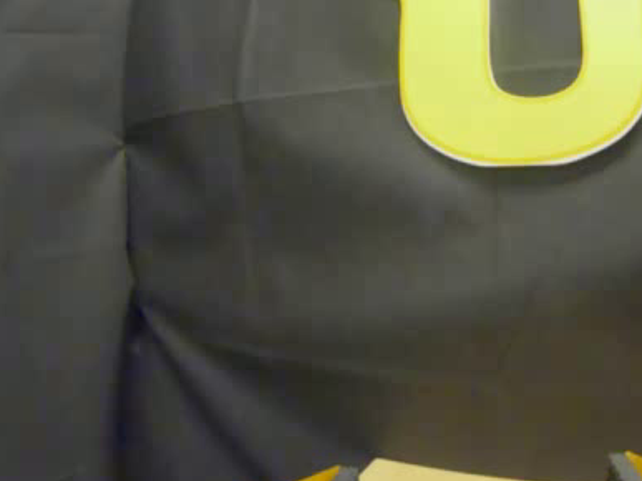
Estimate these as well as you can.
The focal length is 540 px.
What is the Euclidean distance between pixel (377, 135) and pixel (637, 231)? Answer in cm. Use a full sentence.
Measured in 3D, the distance from pixel (377, 135) to pixel (637, 231) is 34 cm.
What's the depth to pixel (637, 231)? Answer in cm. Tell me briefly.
The range from the camera to pixel (637, 231) is 50 cm.
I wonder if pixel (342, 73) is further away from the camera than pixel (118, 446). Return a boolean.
False
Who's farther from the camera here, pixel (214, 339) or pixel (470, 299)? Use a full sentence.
Of pixel (214, 339) and pixel (470, 299), the one sitting further away is pixel (214, 339).
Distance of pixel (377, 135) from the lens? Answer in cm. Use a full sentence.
As far as I can tell, pixel (377, 135) is 65 cm from the camera.
